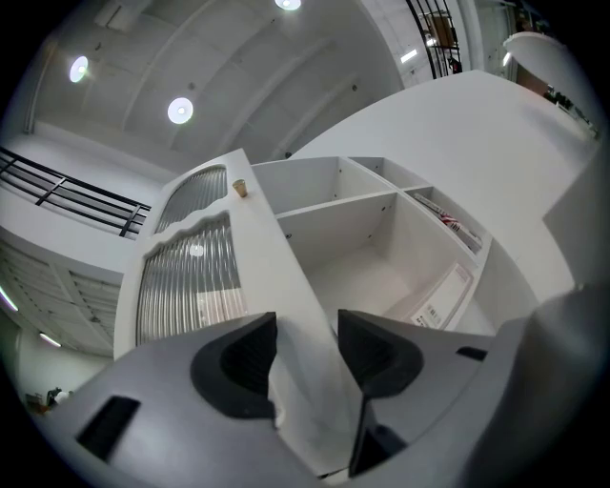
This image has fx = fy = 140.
> What's the distance to the small knob at (239, 187) from the camera position?
1. 33.6 cm
2. 16.4 cm
3. 68.8 cm
2. 16.4 cm
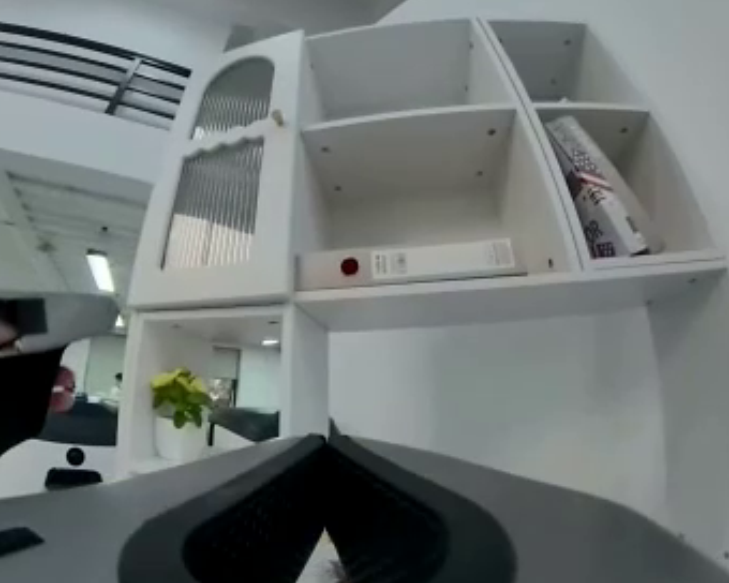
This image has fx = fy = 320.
> What's the distance to the door at (221, 181) from the camera position?
1. 76.7 cm
2. 51.8 cm
2. 51.8 cm
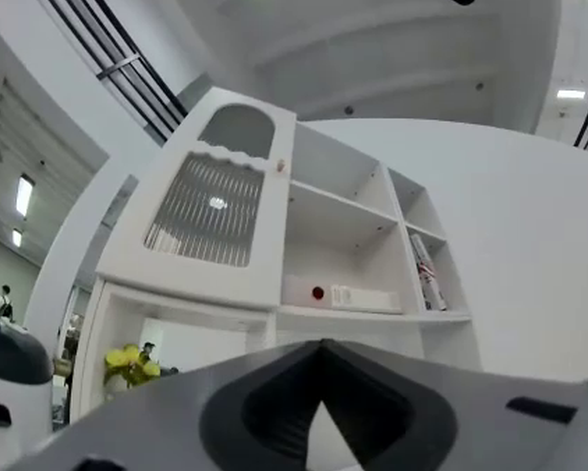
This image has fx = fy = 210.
> What's the distance to point (208, 156) from the camera position?
1. 46.0 cm
2. 10.7 cm
3. 22.2 cm
4. 5.1 cm
1. 46.0 cm
